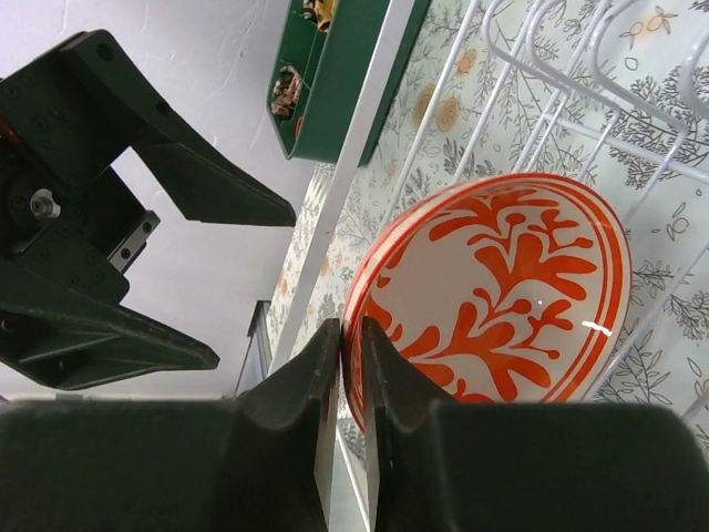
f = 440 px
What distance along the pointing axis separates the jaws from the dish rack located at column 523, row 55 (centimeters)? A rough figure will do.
About 20cm, forward only.
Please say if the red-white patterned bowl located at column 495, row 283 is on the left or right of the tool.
Right, no doubt.
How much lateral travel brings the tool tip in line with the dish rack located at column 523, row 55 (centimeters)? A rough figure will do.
I'd say 11cm right.
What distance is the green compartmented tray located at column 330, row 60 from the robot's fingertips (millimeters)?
313mm from the fingertips.
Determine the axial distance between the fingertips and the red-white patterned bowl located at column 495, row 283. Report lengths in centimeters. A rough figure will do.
3cm or so.
